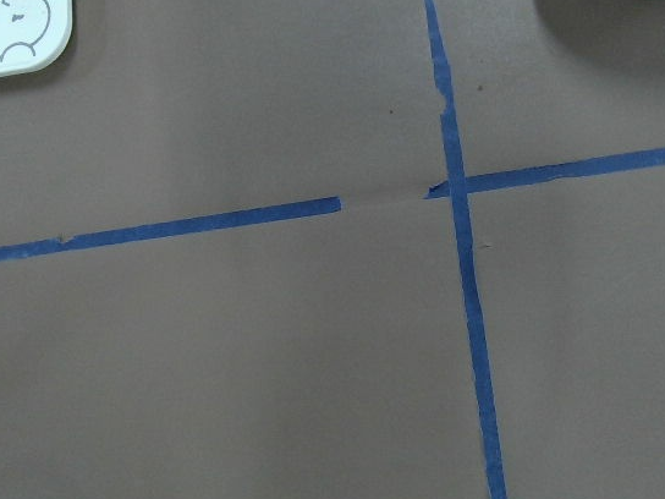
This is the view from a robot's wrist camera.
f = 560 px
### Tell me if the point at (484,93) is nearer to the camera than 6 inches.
No

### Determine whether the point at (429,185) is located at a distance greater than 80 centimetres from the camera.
No

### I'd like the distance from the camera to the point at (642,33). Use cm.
32.3

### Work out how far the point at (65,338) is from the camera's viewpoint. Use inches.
15.1

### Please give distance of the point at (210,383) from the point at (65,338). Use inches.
4.2

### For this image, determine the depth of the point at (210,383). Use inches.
14.3

